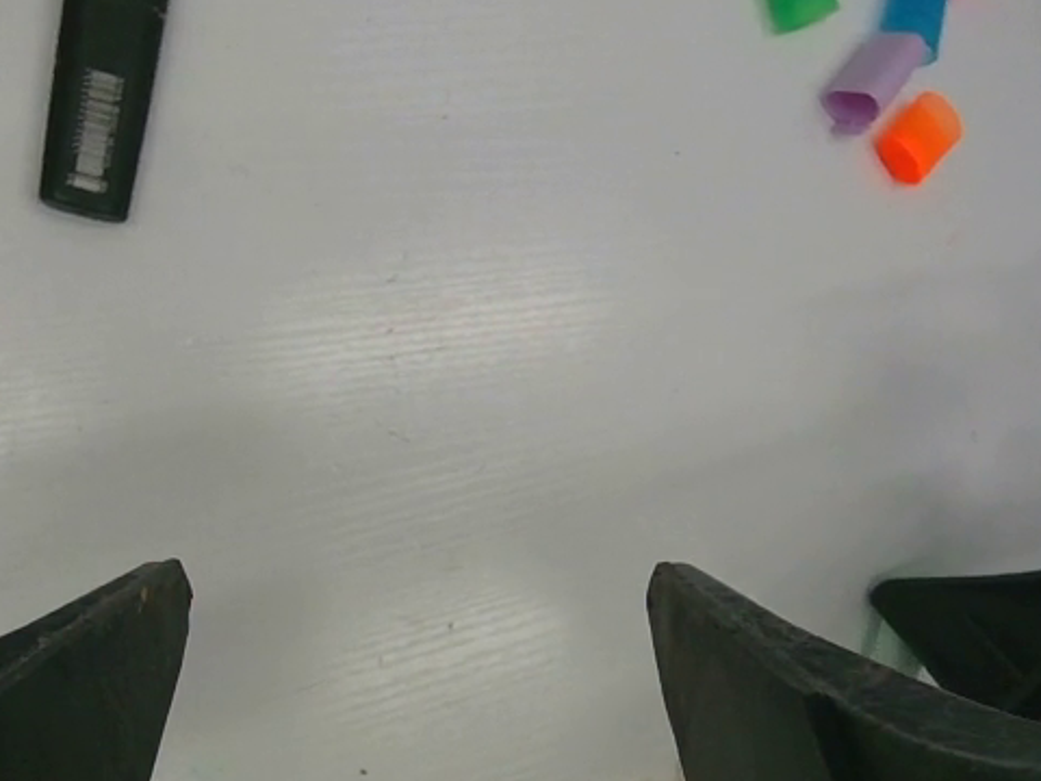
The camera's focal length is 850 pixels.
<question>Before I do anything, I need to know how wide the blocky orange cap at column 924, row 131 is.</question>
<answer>1.4 in</answer>
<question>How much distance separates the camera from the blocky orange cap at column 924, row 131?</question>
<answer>13.7 in</answer>
